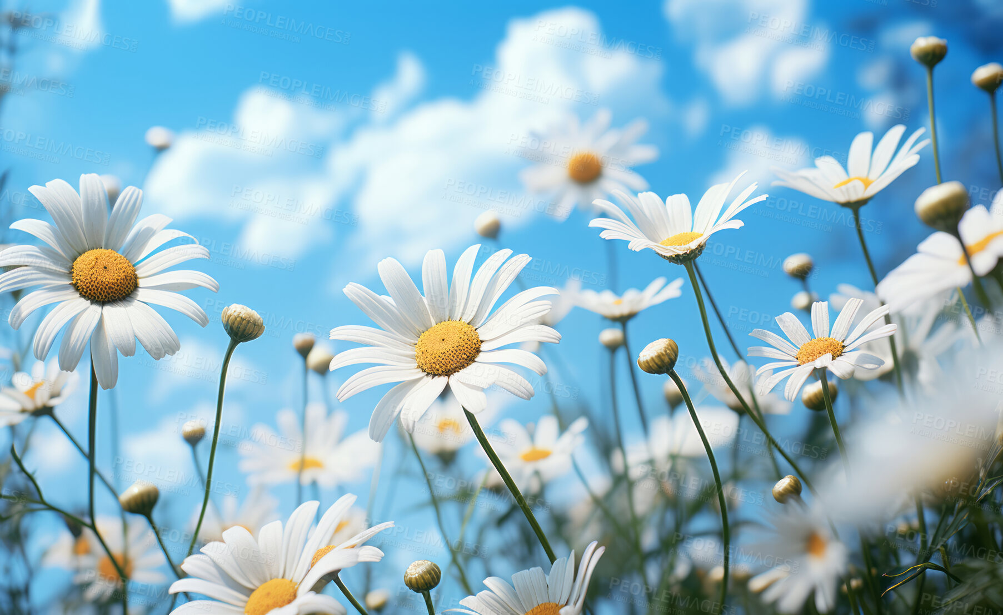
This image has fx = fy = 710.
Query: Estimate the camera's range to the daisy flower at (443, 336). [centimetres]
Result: It's about 16.0 cm away.
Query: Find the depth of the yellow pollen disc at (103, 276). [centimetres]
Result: It's 17.2 cm away.
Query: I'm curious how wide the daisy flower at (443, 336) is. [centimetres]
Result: 5.3 cm wide.
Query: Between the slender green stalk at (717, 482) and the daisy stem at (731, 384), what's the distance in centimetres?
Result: Approximately 2.0 cm.
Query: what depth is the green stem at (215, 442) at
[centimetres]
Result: I'd estimate 15.6 cm.
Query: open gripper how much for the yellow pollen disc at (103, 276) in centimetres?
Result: About 1.6 cm, judging by the image.
